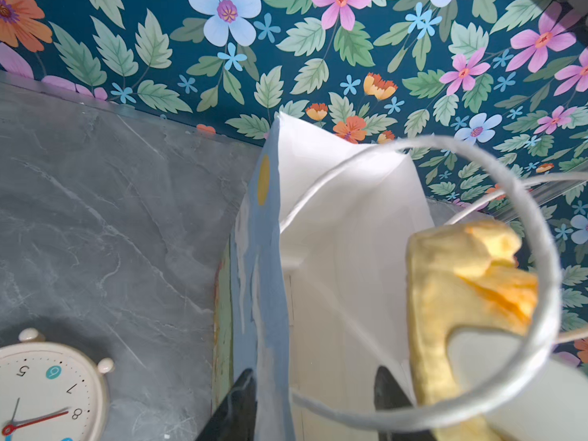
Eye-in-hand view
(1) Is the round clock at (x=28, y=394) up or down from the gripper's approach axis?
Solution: Move the gripper down.
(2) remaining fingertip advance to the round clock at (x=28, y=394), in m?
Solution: Around 0.086 m to go.
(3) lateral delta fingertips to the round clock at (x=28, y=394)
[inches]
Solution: 9.7 in left.
